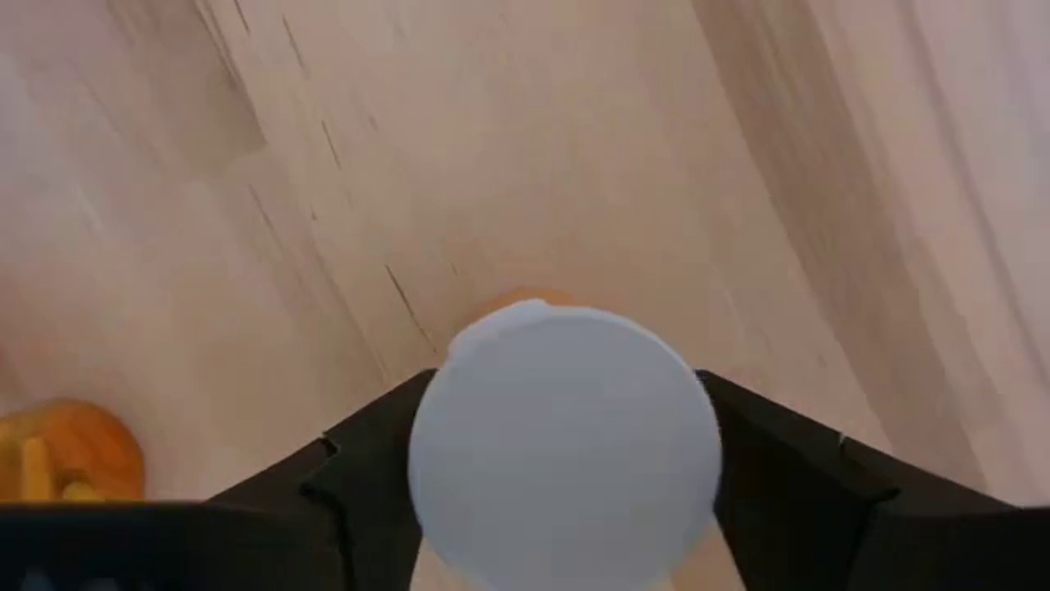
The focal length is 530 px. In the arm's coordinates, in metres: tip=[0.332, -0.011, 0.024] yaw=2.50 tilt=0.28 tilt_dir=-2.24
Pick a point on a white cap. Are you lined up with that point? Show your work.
White cap: at (565, 444)
Where the gripper would land: (572, 388)
Gap right in the picture: about -0.005 m
Gap up in the picture: about 0.001 m
Picture right, in the arm's axes = (cos(yaw), sin(yaw)) = (cos(2.50), sin(2.50)) = (-0.801, 0.598)
Picture up, in the arm's axes = (-sin(yaw), cos(yaw)) = (-0.598, -0.801)
Move = gap right * picture right + gap up * picture up = -0.005 * (-0.801, 0.598) + 0.001 * (-0.598, -0.801) = (0.003, -0.004) m
Goal = tip + move = (0.332, -0.011) + (0.003, -0.004) = (0.335, -0.015) m
Length of the move = sqrt(0.003^2 + (-0.004)^2) = 0.005 m
Lined up (within 0.02 m)? 0.005 < 0.02, so yes
